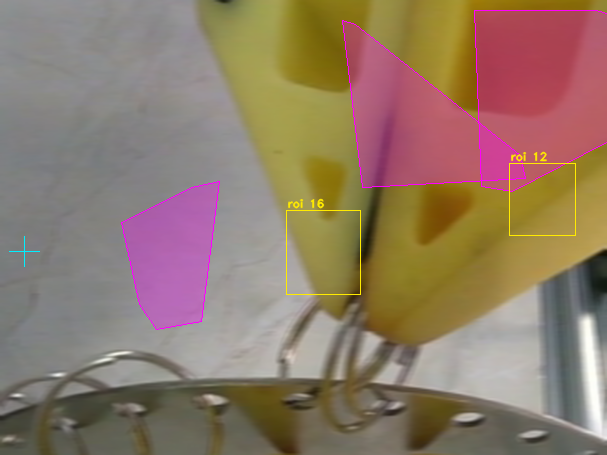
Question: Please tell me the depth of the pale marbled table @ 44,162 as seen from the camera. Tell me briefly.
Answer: It's 326 millimeters away.

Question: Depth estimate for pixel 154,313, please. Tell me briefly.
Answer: About 277 millimeters.

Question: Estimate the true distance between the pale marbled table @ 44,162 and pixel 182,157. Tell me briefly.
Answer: Roughly 69 millimeters.

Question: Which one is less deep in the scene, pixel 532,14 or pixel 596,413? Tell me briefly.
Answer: It's pixel 532,14.

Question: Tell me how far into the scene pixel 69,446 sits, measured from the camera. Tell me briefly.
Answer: I'd estimate 99 millimeters.

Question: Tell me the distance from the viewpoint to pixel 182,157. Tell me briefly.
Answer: Around 347 millimeters.

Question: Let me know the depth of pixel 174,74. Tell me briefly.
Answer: Approximately 397 millimeters.

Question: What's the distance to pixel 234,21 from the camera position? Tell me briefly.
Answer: The camera is 65 millimeters from pixel 234,21.

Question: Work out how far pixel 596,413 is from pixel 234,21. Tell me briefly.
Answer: About 286 millimeters, straight-line.

